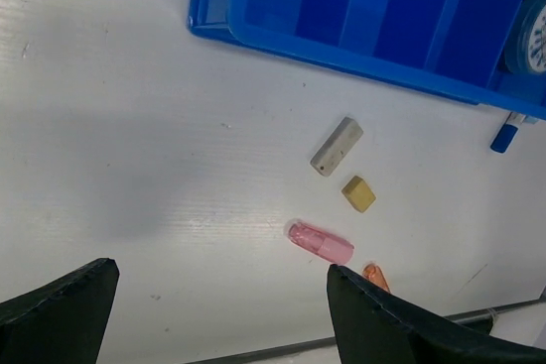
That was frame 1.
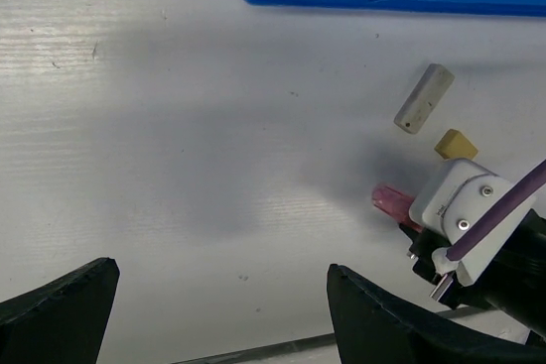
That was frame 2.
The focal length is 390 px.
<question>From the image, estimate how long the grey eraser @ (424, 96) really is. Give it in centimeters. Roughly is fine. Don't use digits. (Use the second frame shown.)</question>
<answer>six centimetres</answer>
